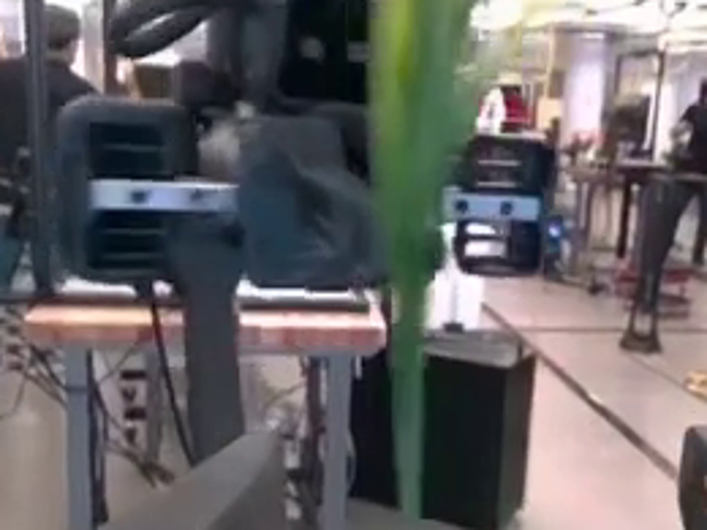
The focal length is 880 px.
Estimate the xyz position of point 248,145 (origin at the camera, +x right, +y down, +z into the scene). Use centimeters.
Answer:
(-3.5, -4.0, 30.5)

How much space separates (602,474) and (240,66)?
311.3 cm

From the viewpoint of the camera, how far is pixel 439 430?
2721 millimetres

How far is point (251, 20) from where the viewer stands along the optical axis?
365 millimetres

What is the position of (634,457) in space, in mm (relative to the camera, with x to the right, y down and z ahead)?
(1105, 756, 3351)

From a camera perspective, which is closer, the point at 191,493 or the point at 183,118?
the point at 191,493

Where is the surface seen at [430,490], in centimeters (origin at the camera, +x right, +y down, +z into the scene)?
(25.1, 72.3, 276.0)

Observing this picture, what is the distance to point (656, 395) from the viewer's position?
4.07 m

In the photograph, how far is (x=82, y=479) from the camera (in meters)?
1.96

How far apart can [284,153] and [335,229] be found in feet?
0.10

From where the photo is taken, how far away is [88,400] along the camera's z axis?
193.0 centimetres

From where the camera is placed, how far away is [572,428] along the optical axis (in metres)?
3.67

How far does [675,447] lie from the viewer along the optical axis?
3460 millimetres

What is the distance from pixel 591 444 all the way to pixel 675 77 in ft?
9.11

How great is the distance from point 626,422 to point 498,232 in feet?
11.89

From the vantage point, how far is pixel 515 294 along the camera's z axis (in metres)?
6.15

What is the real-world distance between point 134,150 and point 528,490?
2955mm

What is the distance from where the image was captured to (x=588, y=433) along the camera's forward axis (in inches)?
141.92

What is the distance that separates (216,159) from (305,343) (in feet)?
5.23
